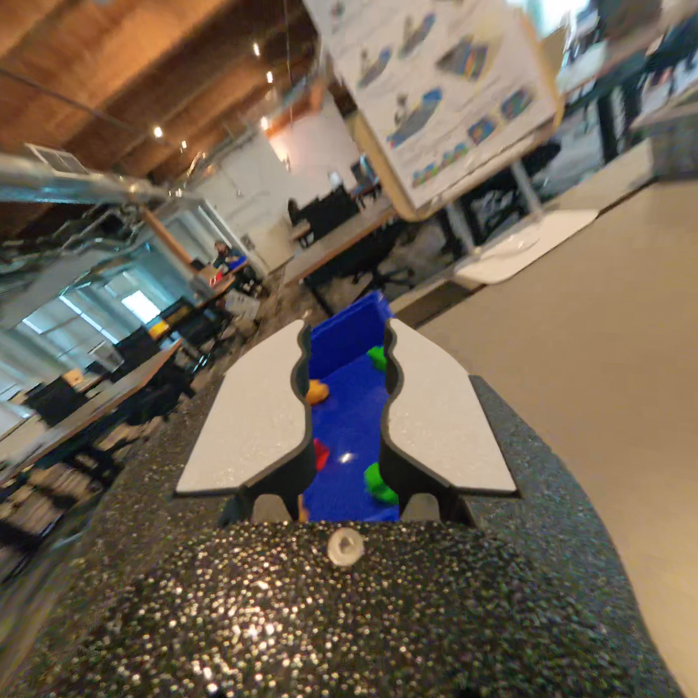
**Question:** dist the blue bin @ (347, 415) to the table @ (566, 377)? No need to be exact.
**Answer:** 30 centimeters

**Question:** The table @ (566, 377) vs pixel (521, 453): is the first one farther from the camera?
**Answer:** Yes

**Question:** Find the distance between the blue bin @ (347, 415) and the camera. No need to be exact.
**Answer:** 48 centimeters

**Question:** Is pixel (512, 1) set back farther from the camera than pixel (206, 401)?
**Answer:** Yes

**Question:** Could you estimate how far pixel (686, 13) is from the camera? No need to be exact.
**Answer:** 144 centimeters

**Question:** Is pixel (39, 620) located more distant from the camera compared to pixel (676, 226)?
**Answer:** Yes

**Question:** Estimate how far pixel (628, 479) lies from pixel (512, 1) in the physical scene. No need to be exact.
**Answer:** 72 centimeters

